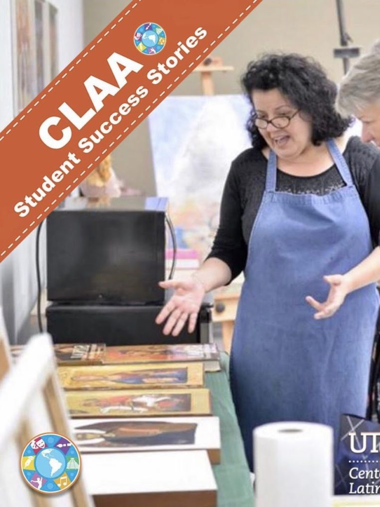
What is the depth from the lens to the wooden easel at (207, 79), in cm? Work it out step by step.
Edges: (227, 65), (203, 95)
True size parallel to the image plane ≈ 19.1 cm
Size in pixels = √((227 − 203)² + (95 − 65)²) = 38 px
Focal length ≈ 1560 px
Depth = focal length × true size / size in pixels = 1560 × 19.1 / 38 = 784.1 cm
